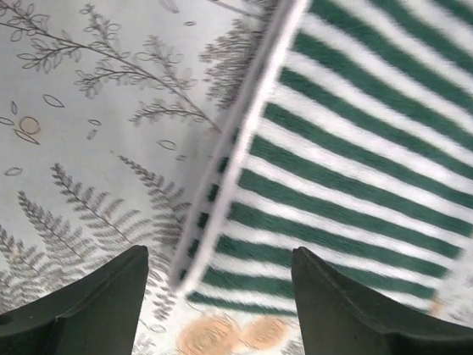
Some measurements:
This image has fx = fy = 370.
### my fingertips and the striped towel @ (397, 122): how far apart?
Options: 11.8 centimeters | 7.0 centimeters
11.8 centimeters

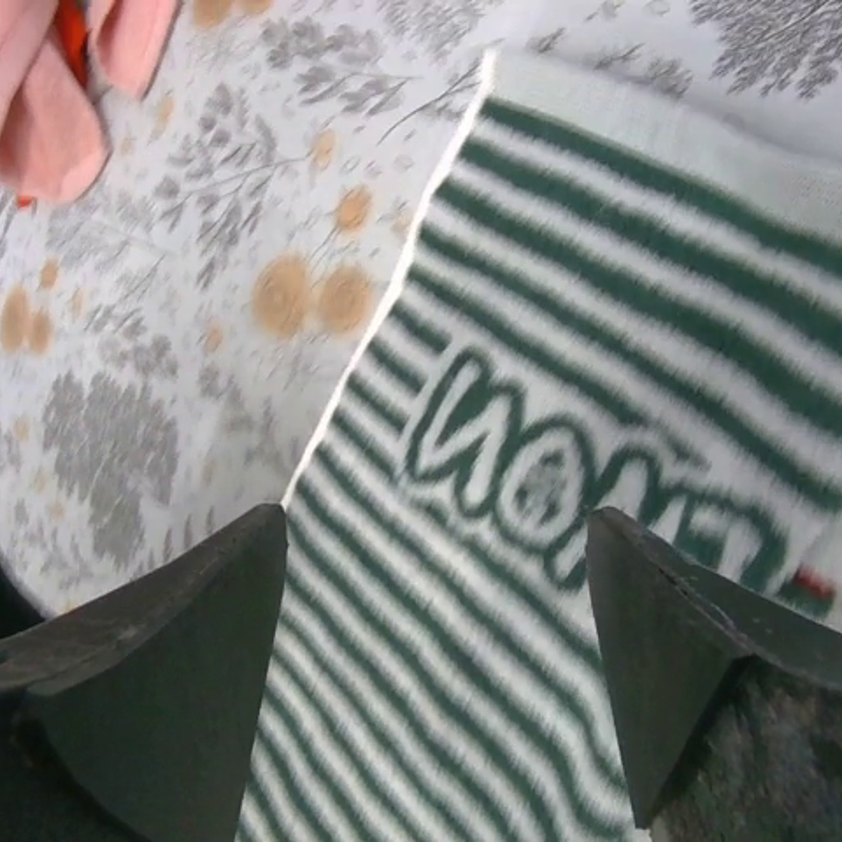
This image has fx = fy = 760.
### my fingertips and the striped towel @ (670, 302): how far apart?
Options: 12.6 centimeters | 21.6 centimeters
12.6 centimeters

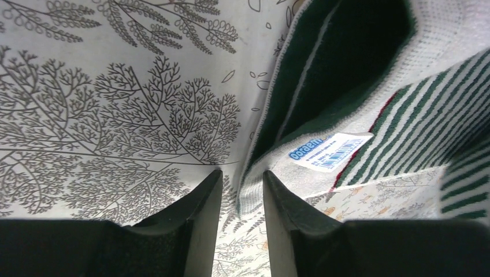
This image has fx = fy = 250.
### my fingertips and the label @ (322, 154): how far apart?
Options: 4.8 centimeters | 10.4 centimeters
4.8 centimeters

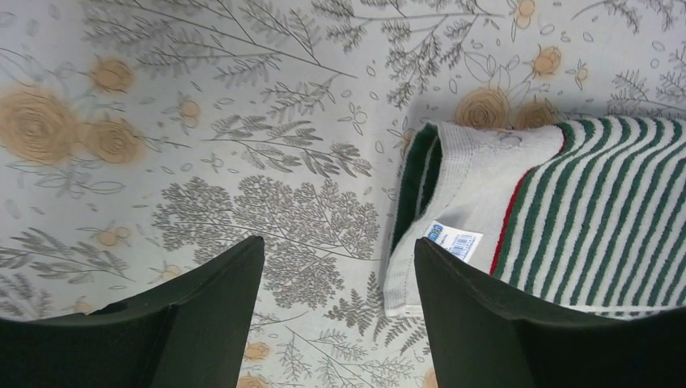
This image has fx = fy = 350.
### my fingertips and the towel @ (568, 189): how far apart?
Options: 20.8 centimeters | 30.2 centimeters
20.8 centimeters

